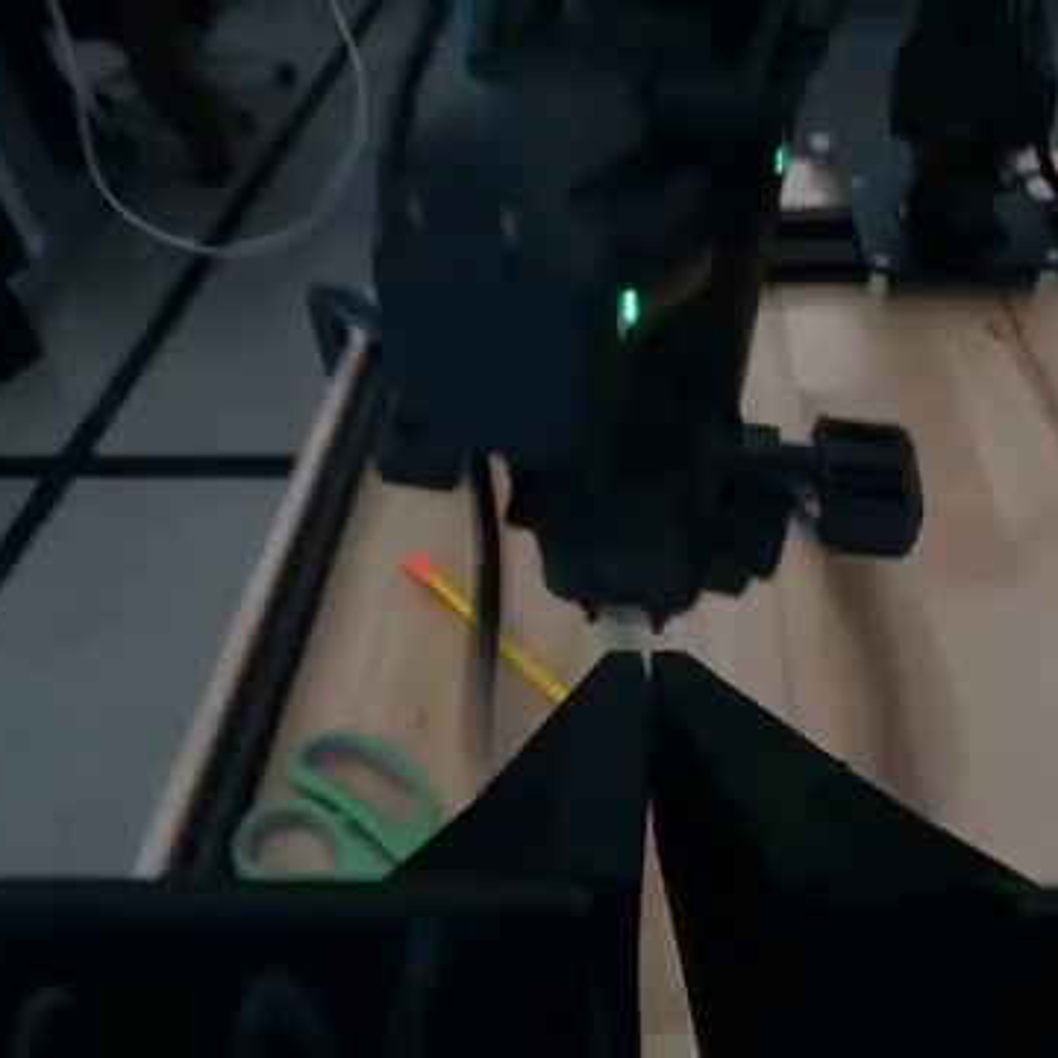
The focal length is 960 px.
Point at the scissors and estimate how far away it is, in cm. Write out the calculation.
Pixel: (371, 839)
Edges: (268, 806), (439, 806)
Size in pixels = 439 - 268 = 171 px
Actual size ≈ 6.9 cm
Depth = focal length · actual size / size in pixels = 960 · 6.9 / 171 = 38.7 cm
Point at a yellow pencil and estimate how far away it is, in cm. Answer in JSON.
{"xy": [424, 571], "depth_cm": 47.8}
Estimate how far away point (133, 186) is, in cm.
282.6
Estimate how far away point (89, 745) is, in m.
1.436
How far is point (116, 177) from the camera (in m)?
2.860
